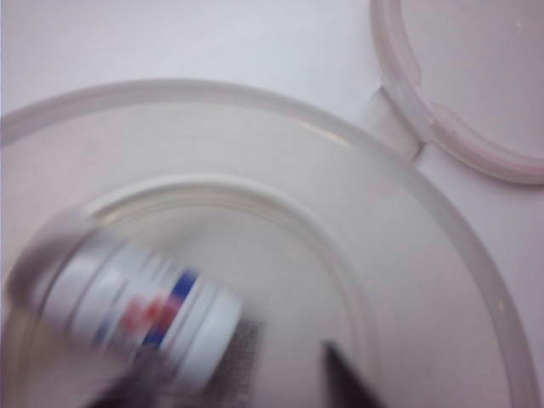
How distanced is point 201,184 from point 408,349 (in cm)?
10.7

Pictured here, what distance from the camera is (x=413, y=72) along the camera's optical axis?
0.170m

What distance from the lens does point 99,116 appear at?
5.79 inches

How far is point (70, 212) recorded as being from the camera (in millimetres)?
140

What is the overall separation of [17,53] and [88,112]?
3.5cm

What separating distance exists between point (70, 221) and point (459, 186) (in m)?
0.160

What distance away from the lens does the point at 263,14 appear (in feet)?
0.546

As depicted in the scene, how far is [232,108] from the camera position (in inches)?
6.22

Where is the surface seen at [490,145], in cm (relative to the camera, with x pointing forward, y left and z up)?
(17.5, -9.5, 2.7)

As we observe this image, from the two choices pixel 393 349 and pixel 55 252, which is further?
pixel 393 349

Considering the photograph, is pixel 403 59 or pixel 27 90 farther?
pixel 403 59

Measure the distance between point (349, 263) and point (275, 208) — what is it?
0.038 metres

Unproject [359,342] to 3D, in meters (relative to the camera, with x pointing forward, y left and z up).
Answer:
(0.154, -0.032, -0.055)

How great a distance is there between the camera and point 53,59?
0.482 ft

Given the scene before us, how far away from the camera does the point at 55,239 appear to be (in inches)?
5.41

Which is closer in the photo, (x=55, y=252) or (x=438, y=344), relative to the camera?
(x=55, y=252)

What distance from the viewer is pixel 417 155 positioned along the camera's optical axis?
172 mm
